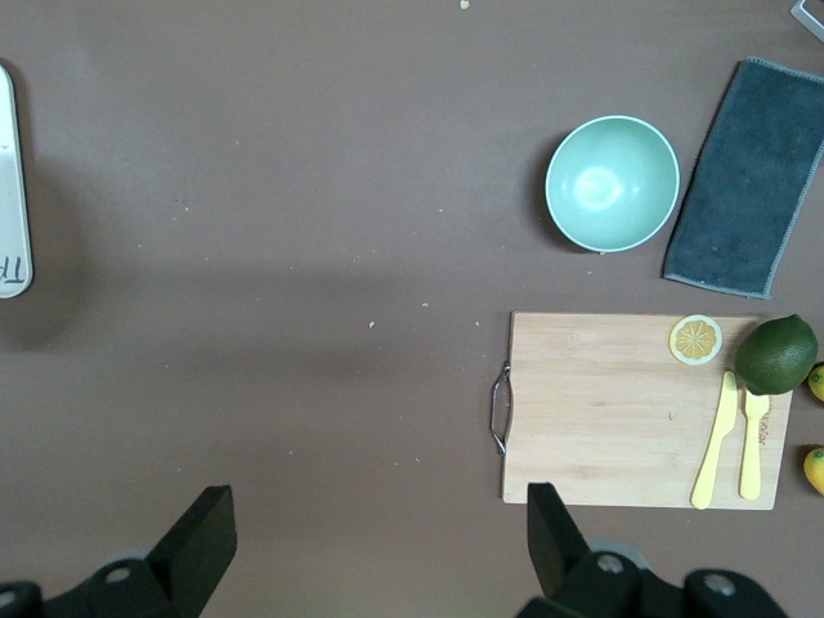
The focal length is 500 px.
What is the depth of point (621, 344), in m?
0.569
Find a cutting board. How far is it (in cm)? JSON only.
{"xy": [610, 417], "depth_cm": 58.5}
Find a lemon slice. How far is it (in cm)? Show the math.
Position in the image: (697, 337)
Endpoints: (670, 339), (721, 339)
Size in pixels = 721 - 670 = 51 px
Physical size ~ 5.8 cm
Depth = focal length * physical size / size in pixels = 500 * 5.8 / 51 = 56.9 cm
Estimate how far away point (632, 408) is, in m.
0.582
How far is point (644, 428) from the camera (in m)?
0.586
